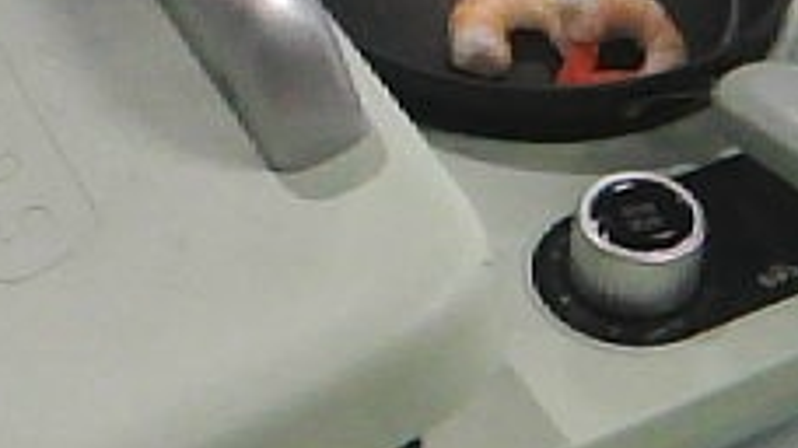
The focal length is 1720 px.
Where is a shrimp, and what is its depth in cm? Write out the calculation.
Position in the image: (491, 12)
Edges: (449, 29), (558, 29)
Span in the image = 558 - 449 = 109 px
Real span ≈ 3.3 cm
Depth = focal length × real span / span in the image = 1720 × 3.3 / 109 = 52.1 cm
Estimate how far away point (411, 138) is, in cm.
36.5
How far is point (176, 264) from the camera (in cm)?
34.7
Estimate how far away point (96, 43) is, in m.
0.379
